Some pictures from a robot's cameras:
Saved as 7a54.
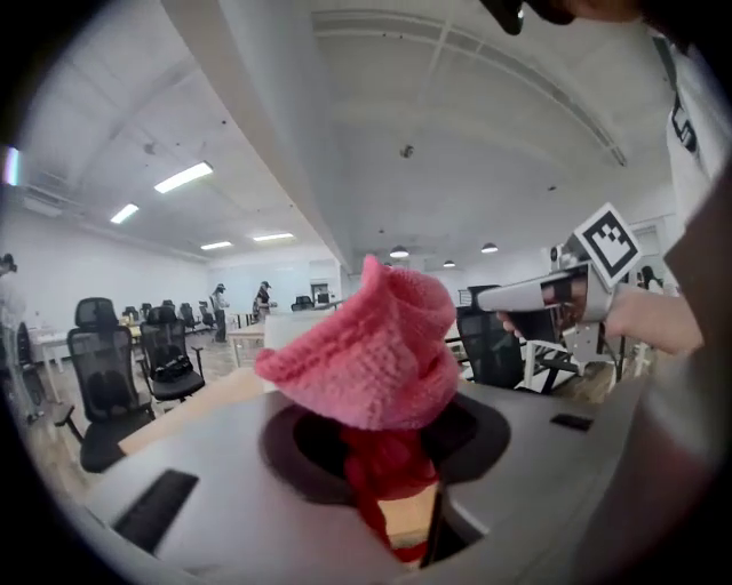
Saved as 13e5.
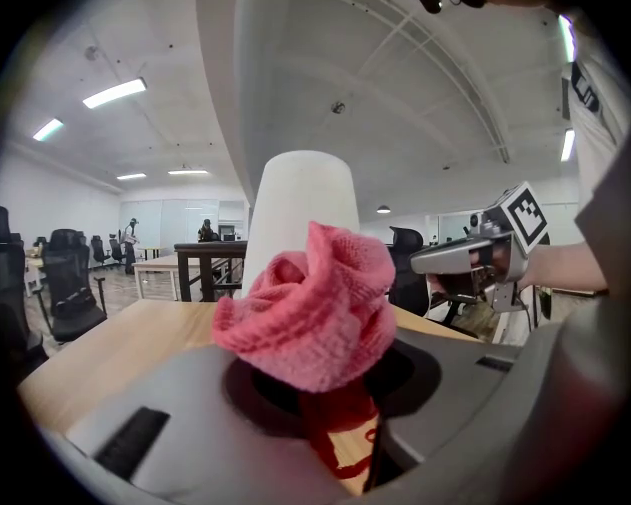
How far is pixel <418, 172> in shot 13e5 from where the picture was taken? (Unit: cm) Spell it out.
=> three hundred fifty-seven centimetres
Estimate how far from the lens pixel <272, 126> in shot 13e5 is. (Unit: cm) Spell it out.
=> two hundred forty-nine centimetres
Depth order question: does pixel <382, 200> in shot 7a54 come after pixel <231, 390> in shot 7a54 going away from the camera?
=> yes
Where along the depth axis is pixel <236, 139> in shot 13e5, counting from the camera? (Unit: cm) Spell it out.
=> one hundred thirty centimetres
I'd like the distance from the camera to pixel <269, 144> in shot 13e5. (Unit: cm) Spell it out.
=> three hundred six centimetres
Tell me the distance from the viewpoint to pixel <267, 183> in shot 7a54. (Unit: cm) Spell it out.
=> two hundred seventy-eight centimetres
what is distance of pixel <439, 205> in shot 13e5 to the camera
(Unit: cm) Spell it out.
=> three hundred eighty-seven centimetres
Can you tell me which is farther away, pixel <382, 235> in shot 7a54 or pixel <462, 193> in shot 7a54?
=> pixel <382, 235> in shot 7a54
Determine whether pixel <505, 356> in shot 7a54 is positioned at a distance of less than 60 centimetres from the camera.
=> no
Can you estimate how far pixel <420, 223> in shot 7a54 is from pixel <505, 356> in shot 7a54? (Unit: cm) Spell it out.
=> four hundred sixty-four centimetres
